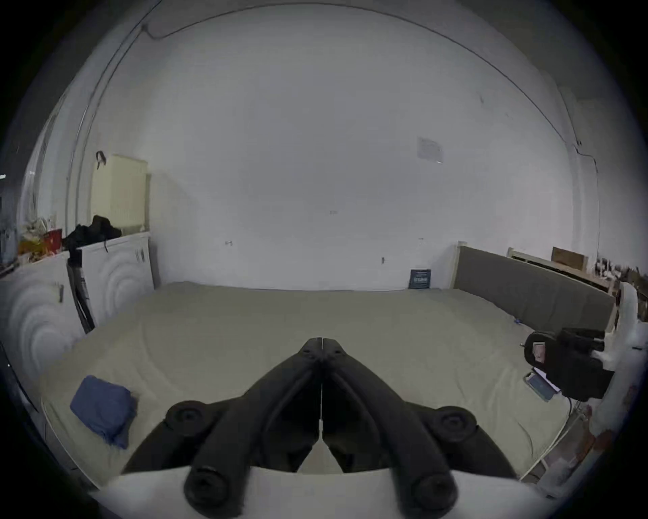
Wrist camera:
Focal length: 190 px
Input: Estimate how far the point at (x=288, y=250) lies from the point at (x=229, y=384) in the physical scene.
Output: 83.6cm
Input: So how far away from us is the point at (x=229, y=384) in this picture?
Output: 38.6cm
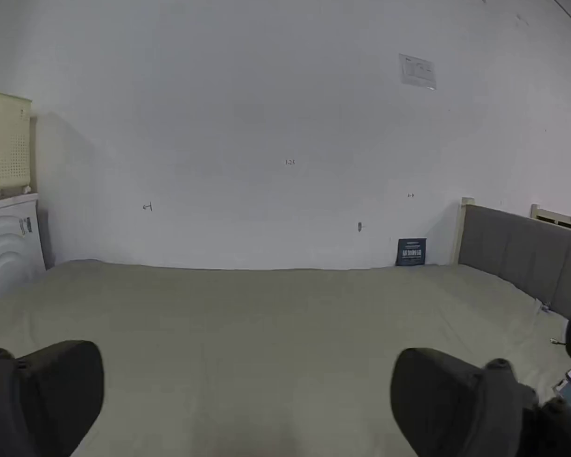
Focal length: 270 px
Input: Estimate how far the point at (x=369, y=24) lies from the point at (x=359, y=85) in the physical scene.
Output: 36.4cm
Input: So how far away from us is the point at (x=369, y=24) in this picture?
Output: 101.9cm
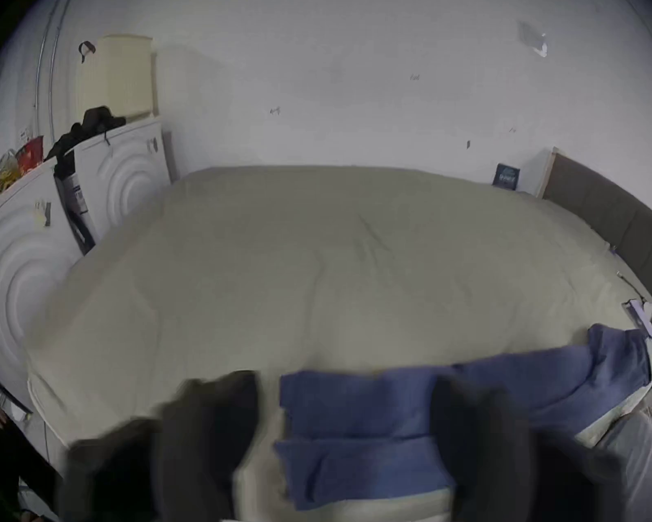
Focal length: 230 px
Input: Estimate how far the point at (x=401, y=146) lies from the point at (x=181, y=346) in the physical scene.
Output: 115.8cm
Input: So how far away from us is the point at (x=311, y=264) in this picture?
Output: 39.7cm
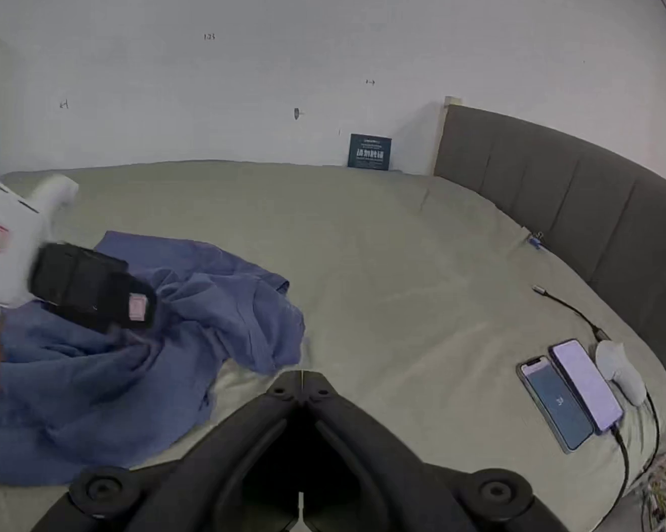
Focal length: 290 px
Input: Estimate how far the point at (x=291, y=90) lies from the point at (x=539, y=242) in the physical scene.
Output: 92.7cm
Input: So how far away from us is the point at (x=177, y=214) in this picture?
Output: 52.1cm
